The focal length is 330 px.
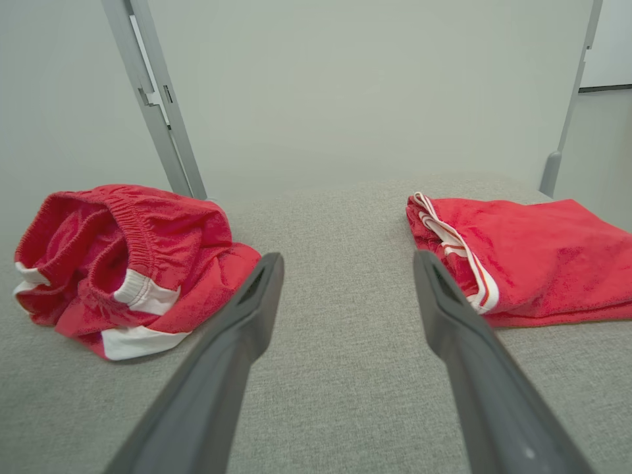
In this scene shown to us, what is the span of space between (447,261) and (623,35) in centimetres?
365.1

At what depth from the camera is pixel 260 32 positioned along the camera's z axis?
651mm

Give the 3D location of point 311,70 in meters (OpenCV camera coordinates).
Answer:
(-0.009, -0.358, 0.695)

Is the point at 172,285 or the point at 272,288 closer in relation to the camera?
the point at 272,288

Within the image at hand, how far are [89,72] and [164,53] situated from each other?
0.516 ft

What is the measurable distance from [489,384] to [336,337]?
18.0cm

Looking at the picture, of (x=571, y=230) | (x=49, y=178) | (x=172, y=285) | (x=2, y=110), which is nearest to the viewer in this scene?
(x=172, y=285)

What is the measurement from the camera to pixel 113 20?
620 mm

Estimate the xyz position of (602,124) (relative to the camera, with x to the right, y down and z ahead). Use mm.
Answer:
(1922, -759, 2005)

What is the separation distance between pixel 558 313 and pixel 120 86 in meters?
0.824

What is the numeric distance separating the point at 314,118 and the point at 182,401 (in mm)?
751

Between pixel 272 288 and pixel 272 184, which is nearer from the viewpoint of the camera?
pixel 272 288

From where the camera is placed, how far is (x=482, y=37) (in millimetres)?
692

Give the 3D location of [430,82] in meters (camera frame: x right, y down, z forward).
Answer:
(0.266, -0.358, 0.732)

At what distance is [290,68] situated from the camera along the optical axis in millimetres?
689

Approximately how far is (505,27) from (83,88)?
916mm

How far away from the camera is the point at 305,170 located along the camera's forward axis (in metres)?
0.809

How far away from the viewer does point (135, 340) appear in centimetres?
22.7

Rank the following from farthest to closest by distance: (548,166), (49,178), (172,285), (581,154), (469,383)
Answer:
(581,154), (548,166), (49,178), (172,285), (469,383)

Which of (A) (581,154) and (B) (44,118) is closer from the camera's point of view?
(B) (44,118)

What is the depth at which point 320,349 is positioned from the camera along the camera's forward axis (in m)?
0.228

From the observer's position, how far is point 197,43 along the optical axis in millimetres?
652

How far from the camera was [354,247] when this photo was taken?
0.325m
